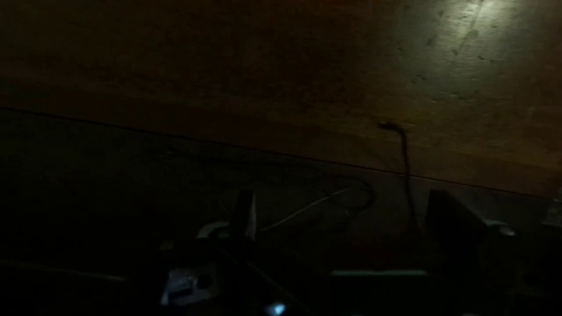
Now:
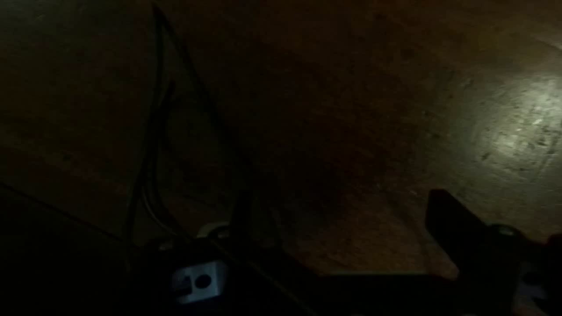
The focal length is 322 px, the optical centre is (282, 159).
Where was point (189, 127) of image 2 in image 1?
[238, 42]
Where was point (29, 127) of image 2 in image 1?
[112, 74]
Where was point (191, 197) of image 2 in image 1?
[251, 95]
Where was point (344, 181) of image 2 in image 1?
[357, 54]
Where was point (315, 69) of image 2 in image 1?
out of view
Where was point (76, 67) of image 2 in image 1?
[139, 17]
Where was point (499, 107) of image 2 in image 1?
out of view
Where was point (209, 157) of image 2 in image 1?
[258, 62]
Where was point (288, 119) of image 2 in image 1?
[310, 19]
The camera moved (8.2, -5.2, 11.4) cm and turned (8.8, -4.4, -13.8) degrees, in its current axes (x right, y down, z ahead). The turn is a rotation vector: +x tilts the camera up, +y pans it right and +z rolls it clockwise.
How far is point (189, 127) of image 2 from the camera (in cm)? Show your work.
Same point in image 1: (238, 42)
Lens distortion: small
Without the rotation = (238, 42) rotated by (-8.8, 4.4, 13.8) degrees = (286, 92)
Parallax in x = 286 − 189 = 97 px
Pixels from centre = 286 − 282 = 4 px
Depth = (focal length × move right − pixels from centre × move ahead) ÷ parallax = (322 × 8.2 − 4 × 11.4) ÷ 97 = (2640.4 − 45.6) ÷ 97 = 2594.8 ÷ 97 = 26.8 cm
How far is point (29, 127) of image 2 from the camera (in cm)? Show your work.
Same point in image 1: (112, 74)
Lens distortion: small
Without the rotation = (112, 74) rotated by (-8.8, 4.4, 13.8) degrees = (165, 94)
Parallax in x = 165 − 29 = 136 px
Pixels from centre = 165 − 282 = -117 px
Depth = (focal length × move right − pixels from centre × move ahead) ÷ parallax = (322 × 8.2 − (-117) × 11.4) ÷ 136 = (2640.4 − (-1333.8)) ÷ 136 = 3974.2 ÷ 136 = 29.2 cm
